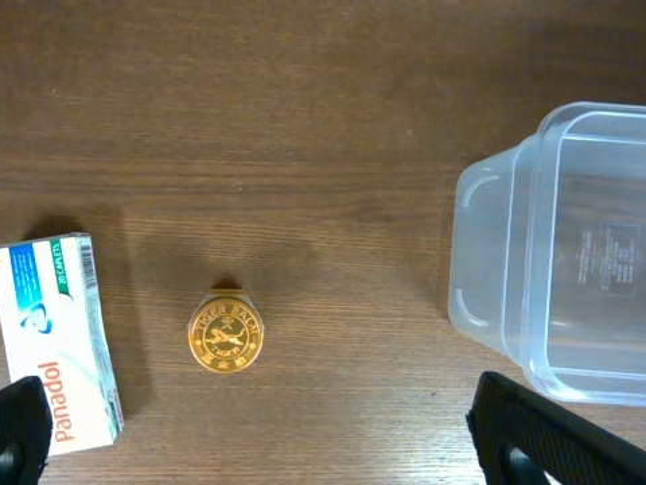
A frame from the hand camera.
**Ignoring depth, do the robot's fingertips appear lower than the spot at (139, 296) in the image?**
Yes

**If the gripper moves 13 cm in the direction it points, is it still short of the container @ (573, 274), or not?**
Yes

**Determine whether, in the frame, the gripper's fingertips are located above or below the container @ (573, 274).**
Below

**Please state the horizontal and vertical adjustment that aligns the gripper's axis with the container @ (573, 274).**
Right: 0.211 m, down: 0.076 m

